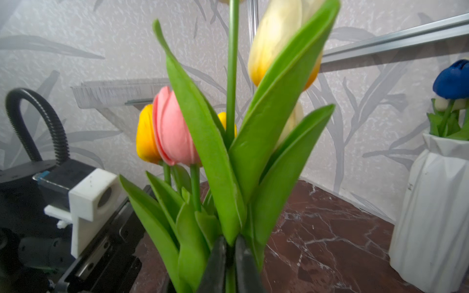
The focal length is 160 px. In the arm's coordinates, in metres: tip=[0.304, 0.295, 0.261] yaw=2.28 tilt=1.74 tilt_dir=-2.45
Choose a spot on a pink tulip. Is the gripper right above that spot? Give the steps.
Pink tulip: pixel (175, 143)
Where the gripper would land: (226, 241)
Offset right in the picture ≈ -0.023 m
Offset up in the picture ≈ 0.013 m
Picture right, in the arm's axes = (cos(yaw), sin(yaw)) = (cos(2.28), sin(2.28)) = (-0.651, 0.759)
Picture up, in the arm's axes = (-sin(yaw), cos(yaw)) = (-0.759, -0.651)
Move = offset right × picture right + offset up × picture up = -0.023 × (-0.651, 0.759) + 0.013 × (-0.759, -0.651) = (0.005, -0.026) m
New position = tip + move = (0.304, 0.295) + (0.005, -0.026) = (0.309, 0.269) m
Distance to move = √(0.005² + (-0.026)²) = 0.026 m
Lined up (within 0.02 m)? 0.026 ≥ 0.02, so no
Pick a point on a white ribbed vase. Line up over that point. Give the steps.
White ribbed vase: pixel (419, 254)
Where the gripper would land: (226, 241)
Offset right in the picture ≈ 0.291 m
Offset up in the picture ≈ 0.127 m, ignoring height (the point only appears below the landing spot because of the viewpoint)
Picture right, in the arm's axes = (cos(yaw), sin(yaw)) = (cos(2.28), sin(2.28)) = (-0.651, 0.759)
Picture up, in the arm's axes = (-sin(yaw), cos(yaw)) = (-0.759, -0.651)
Move = offset right × picture right + offset up × picture up = 0.291 × (-0.651, 0.759) + 0.127 × (-0.759, -0.651) = (-0.286, 0.138) m
New position = tip + move = (0.304, 0.295) + (-0.286, 0.138) = (0.018, 0.433) m
Distance to move = √((-0.286)² + 0.138²) = 0.318 m
Lined up before the move (within 0.02 m)? 0.318 ≥ 0.02, so no
